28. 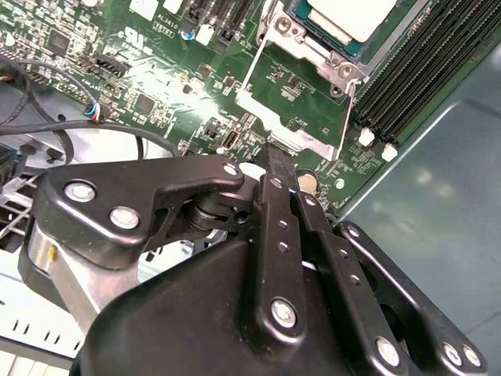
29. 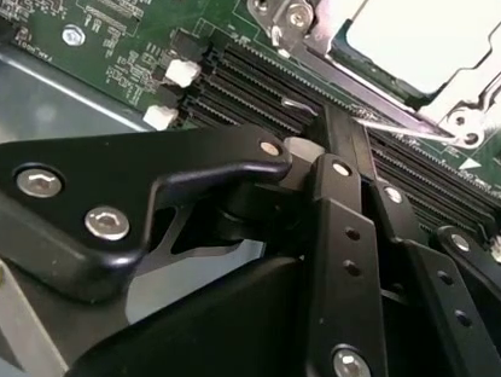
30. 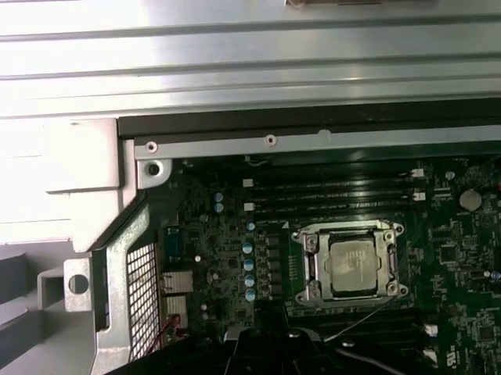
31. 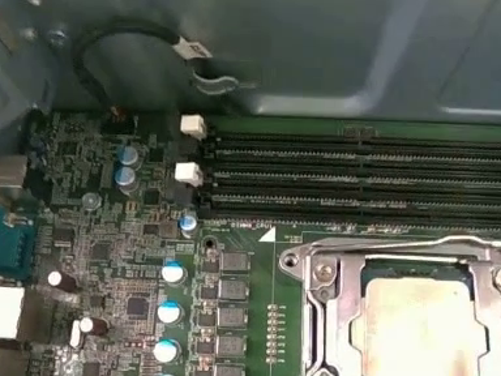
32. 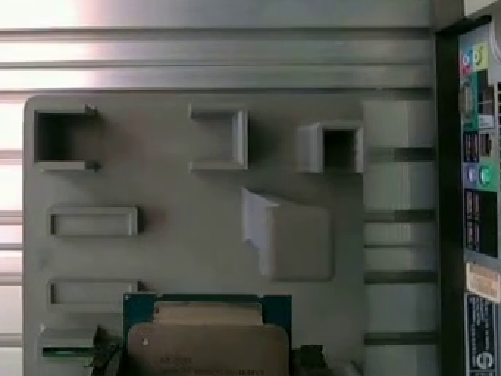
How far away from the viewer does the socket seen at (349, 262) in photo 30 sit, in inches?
10.6 inches
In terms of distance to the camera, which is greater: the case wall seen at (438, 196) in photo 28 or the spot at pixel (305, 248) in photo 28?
the case wall seen at (438, 196) in photo 28
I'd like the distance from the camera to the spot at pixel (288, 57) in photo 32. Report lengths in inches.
15.1 inches
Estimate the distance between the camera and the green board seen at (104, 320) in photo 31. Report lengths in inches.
7.7 inches
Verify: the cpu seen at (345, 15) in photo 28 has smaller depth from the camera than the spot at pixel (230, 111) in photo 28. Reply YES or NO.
YES
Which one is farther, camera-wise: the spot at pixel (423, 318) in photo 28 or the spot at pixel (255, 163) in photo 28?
the spot at pixel (255, 163) in photo 28
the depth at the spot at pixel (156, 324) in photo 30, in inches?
9.0 inches
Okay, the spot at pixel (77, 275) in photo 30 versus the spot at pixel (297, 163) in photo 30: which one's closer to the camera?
the spot at pixel (77, 275) in photo 30
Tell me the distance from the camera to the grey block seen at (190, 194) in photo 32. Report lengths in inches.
14.7 inches
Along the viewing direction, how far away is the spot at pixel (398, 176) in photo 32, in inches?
15.6 inches
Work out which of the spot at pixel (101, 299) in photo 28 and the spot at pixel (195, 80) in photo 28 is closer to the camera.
the spot at pixel (101, 299) in photo 28
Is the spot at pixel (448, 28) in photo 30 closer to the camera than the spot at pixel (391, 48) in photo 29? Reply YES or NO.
NO
